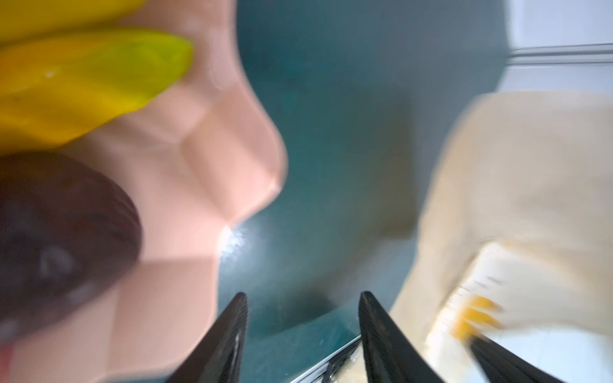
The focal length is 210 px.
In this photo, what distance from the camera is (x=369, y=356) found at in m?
0.090

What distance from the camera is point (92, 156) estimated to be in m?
0.099

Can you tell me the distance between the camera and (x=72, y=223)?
7.3 centimetres

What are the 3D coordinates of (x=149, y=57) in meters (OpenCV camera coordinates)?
(-0.055, -0.044, 0.077)

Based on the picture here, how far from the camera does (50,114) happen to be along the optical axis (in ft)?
0.229

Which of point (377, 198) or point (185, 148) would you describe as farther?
point (377, 198)

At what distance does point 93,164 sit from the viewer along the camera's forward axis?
0.099 m

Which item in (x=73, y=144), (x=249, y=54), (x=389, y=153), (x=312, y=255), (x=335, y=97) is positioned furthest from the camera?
(x=389, y=153)

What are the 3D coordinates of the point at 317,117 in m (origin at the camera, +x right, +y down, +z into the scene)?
(0.013, -0.062, 0.202)

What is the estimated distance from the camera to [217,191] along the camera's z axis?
11.3cm

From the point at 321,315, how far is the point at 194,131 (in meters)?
0.318

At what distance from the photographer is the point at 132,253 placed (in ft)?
0.335

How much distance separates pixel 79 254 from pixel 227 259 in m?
0.120

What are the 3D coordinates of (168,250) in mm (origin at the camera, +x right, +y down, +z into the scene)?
(-72, 31, 114)

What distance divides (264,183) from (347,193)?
0.582 ft

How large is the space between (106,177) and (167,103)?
0.139 ft

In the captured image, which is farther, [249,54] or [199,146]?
[249,54]

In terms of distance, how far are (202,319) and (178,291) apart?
0.018 meters

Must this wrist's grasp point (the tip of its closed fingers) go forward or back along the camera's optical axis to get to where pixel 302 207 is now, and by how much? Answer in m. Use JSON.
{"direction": "forward", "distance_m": 0.132}

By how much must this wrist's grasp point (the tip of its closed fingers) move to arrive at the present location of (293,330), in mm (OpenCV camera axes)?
(-15, 133, 199)

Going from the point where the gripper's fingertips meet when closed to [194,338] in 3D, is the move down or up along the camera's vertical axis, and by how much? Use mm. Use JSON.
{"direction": "down", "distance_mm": 20}

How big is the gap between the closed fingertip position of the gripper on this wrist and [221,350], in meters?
0.038

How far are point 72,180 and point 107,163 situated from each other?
2.7 centimetres

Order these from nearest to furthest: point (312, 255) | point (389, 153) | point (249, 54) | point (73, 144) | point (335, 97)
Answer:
point (73, 144) → point (249, 54) → point (335, 97) → point (312, 255) → point (389, 153)

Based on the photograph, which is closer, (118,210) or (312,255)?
(118,210)

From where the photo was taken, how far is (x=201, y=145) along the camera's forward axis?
4.32 inches

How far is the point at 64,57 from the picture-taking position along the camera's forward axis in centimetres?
6.4
